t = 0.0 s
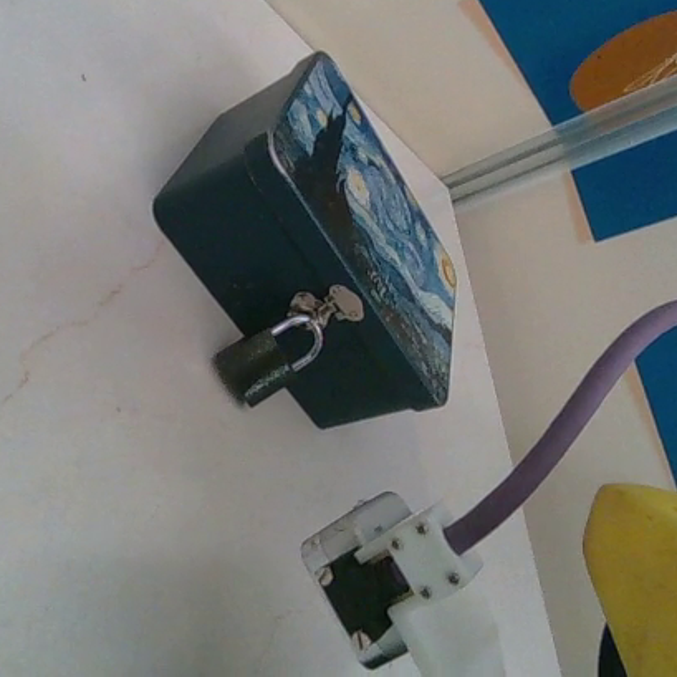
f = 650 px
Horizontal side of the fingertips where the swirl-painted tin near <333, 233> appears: right
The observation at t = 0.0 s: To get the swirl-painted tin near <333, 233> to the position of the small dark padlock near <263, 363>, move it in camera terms 31 millimetres left, 61 millimetres down and 16 millimetres forward.
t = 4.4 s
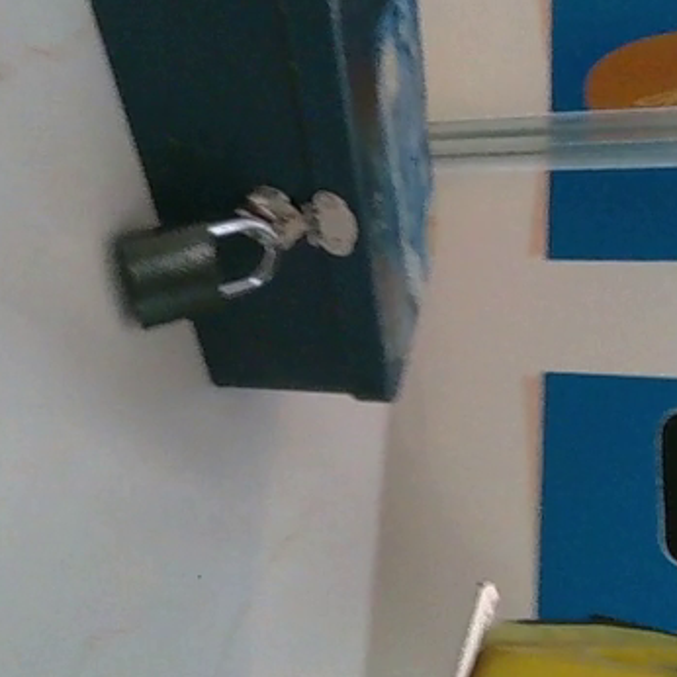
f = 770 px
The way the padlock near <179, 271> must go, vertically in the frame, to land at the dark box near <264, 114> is up.
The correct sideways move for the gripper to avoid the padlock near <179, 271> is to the right.
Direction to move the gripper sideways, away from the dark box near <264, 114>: right.
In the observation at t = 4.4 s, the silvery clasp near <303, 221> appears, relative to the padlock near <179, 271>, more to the right.
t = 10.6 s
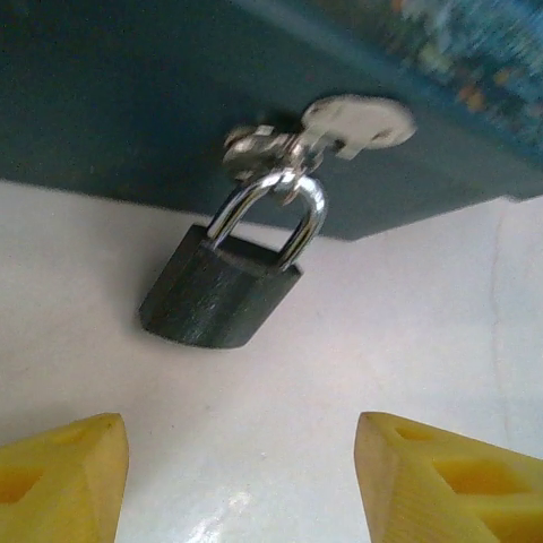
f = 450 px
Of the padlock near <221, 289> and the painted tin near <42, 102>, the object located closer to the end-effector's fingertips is the padlock.
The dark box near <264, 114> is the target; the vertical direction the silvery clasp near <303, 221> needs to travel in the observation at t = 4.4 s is up.
